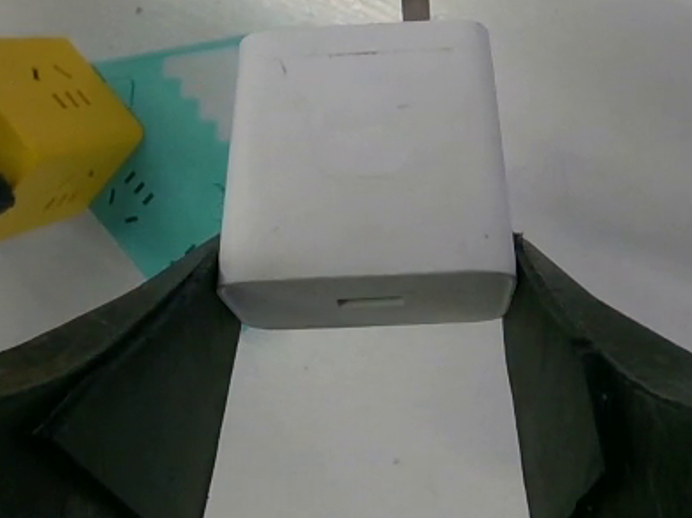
Question: If image x increased to the left instead, would the x of the white block located at (368, 217) minus the x of the yellow cube located at (16, 108) be negative or positive?
Answer: negative

Question: The yellow cube located at (16, 108) would fall on which page of a book spread, left or right, if the image is printed as-is?
Answer: left

Question: When a scanner sweeps this picture from top to bottom, does it reach the white block located at (368, 217) later than the yellow cube located at (16, 108)?
Answer: yes

